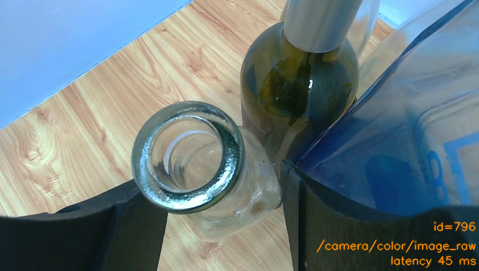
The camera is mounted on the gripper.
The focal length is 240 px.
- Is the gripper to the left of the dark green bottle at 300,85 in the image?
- Yep
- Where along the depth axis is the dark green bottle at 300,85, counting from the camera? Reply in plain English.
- The camera is 12.7 cm from the dark green bottle at 300,85.
